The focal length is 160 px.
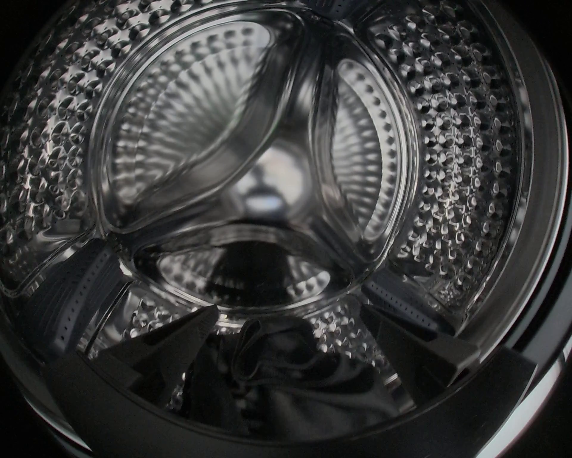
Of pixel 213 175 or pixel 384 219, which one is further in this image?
pixel 384 219

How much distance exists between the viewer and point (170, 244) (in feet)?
0.566

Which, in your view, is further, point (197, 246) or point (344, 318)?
point (344, 318)

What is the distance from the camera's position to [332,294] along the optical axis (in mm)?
281

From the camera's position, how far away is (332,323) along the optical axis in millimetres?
250

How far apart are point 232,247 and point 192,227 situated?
0.061m

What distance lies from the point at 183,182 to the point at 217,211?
0.047 m

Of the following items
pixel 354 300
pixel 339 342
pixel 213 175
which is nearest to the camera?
pixel 213 175

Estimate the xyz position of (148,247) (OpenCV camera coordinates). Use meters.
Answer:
(-0.186, 0.026, 0.166)

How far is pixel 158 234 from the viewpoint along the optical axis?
0.162 m

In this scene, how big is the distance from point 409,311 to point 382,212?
16.5 cm

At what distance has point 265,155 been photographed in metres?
0.137

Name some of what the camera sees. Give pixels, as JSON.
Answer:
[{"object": "dark garment", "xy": [287, 369]}, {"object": "drum", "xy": [464, 149]}]

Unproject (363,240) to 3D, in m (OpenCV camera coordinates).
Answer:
(0.137, 0.021, 0.254)

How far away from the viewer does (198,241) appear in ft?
0.581

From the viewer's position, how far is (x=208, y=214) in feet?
0.514

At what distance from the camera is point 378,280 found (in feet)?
0.777

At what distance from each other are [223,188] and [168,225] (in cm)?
8.9
